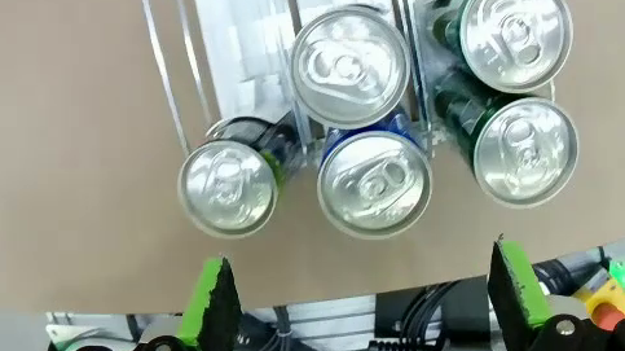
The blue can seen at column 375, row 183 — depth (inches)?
approximately 8.3 inches
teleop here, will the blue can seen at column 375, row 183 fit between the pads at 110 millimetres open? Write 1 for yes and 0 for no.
1
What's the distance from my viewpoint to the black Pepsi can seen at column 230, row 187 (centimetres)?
approximately 23.2 centimetres
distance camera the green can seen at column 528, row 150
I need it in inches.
approximately 8.0 inches
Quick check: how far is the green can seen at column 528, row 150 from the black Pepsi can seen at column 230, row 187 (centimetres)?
approximately 14.6 centimetres
